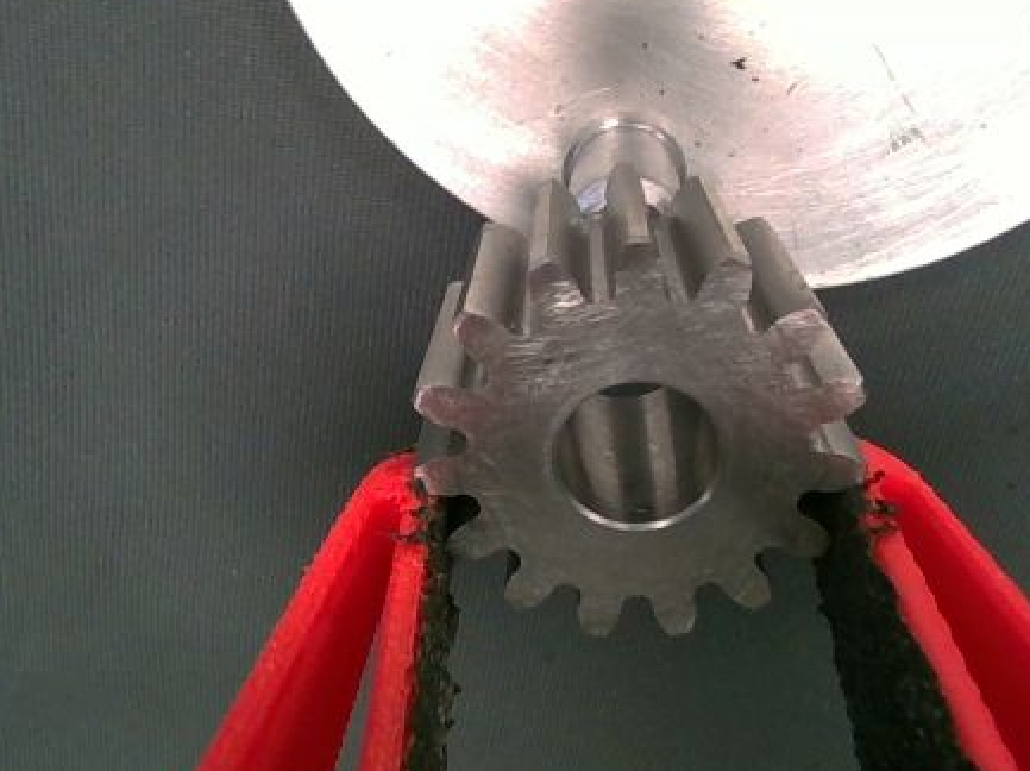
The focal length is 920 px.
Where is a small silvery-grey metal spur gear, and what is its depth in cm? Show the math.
Position in the image: (629, 429)
Opposite edges: (510, 229), (752, 605)
Size in the image = sqrt((752 - 510)**2 + (605 - 229)**2) = 447 px
Physical size ~ 4.4 cm
Depth = focal length * physical size / size in the image = 920 * 4.4 / 447 = 9.1 cm
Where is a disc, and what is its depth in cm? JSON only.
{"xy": [900, 103], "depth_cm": 12.1}
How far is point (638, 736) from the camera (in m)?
0.176
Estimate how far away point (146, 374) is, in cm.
15.3
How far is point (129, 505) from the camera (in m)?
0.163
